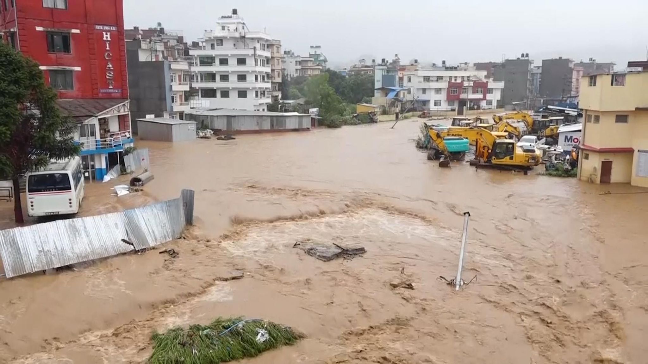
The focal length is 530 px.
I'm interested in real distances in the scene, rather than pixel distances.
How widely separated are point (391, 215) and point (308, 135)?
28852mm

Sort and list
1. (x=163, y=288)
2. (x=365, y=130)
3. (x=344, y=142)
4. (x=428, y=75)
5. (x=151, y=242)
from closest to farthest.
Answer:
(x=163, y=288) < (x=151, y=242) < (x=344, y=142) < (x=365, y=130) < (x=428, y=75)

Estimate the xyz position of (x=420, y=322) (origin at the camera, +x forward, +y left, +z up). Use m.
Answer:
(10.80, -1.96, -2.87)

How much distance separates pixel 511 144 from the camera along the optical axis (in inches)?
1094

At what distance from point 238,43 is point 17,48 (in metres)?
35.4

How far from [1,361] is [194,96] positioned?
5100cm

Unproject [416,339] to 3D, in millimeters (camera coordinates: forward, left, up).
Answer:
(10133, -1775, -3009)

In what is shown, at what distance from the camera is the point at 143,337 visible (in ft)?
32.7

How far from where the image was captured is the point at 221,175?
26.3 m

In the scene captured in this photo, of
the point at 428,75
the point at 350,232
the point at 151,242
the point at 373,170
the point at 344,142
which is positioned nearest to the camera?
the point at 151,242

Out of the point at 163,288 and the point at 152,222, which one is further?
the point at 152,222

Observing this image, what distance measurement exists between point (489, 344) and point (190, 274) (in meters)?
7.06

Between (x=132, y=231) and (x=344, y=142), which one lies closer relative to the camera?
(x=132, y=231)

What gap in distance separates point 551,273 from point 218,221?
10.2m

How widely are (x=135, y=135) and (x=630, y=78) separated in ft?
113

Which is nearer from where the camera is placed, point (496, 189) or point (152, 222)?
point (152, 222)

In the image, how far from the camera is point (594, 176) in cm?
2409

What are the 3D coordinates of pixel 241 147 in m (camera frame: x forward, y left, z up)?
(38.00, 5.91, 2.46)

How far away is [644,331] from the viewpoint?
1056 centimetres

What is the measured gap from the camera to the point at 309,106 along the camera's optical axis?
61.2 m

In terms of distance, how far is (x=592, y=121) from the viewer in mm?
23719

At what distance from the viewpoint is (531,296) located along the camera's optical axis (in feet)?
40.1

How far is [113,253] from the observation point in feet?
44.5
